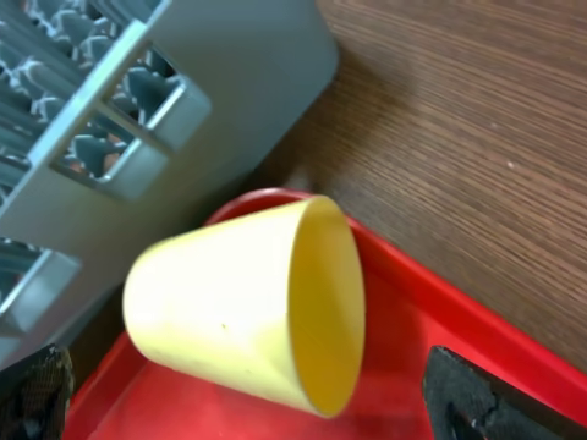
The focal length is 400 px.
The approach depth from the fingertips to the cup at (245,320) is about 2.8 cm.
